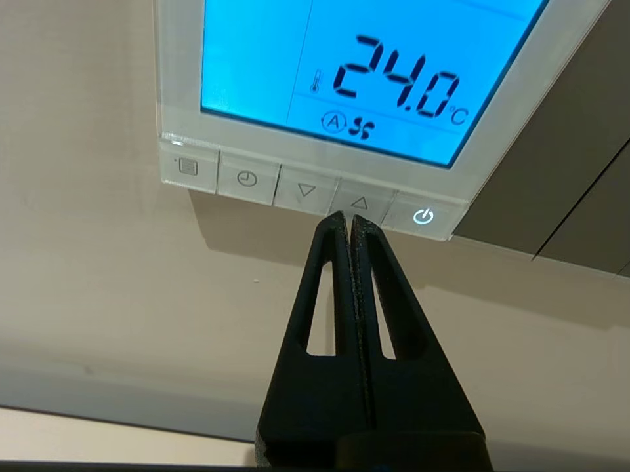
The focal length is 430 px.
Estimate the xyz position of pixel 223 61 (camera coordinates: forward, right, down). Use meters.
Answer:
(0.096, -0.021, -0.039)

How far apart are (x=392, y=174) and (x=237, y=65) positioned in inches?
1.89

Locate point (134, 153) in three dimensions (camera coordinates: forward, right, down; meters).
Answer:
(0.136, -0.057, -0.026)

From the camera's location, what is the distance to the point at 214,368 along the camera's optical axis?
0.776 ft

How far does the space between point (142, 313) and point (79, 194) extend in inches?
2.89

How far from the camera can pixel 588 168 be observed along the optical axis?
11.3 centimetres

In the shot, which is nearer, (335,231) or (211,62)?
(211,62)

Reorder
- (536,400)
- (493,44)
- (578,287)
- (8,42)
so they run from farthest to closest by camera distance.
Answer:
(536,400)
(578,287)
(8,42)
(493,44)

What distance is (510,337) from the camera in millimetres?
197

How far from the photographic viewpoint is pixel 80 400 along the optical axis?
262mm

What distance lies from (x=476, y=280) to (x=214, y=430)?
18.9 cm

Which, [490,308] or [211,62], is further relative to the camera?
[490,308]

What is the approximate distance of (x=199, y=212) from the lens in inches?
6.00

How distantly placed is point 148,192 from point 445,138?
9.9 cm

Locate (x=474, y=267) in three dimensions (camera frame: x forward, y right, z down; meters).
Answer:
(0.164, 0.062, 0.012)

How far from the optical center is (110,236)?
16.4 centimetres

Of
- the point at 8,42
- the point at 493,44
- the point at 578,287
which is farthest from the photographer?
the point at 578,287

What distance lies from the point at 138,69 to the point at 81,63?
0.61 inches

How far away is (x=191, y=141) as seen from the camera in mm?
110

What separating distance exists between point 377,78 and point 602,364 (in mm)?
200

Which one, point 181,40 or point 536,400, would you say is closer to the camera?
point 181,40

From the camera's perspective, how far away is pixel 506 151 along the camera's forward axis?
0.108m

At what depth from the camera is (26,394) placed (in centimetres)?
25.7
